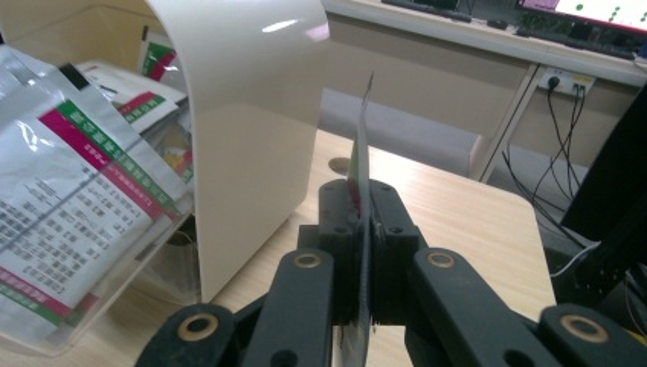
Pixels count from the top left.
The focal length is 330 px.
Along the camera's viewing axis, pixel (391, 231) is 8.0 cm out.
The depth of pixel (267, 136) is 21.7 cm.
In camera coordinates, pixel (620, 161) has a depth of 107.2 cm.
